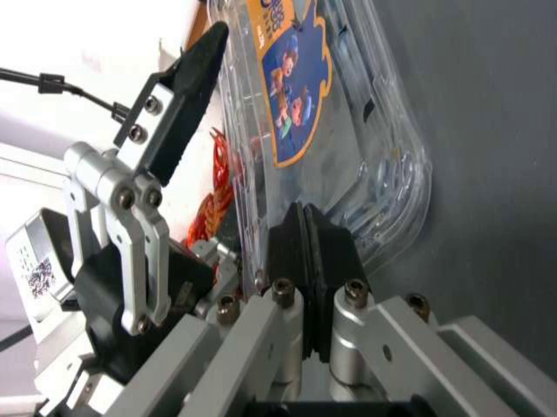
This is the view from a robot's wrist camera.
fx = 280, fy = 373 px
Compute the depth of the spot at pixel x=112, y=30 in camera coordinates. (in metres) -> Approximately 0.652 m
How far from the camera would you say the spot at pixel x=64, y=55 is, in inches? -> Approximately 26.9 in
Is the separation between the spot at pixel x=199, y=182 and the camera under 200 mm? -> No
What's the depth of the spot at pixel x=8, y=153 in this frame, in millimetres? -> Approximately 744 mm
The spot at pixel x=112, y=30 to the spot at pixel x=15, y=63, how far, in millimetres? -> Approximately 250 mm
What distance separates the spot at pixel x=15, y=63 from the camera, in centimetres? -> Approximately 67.2 cm
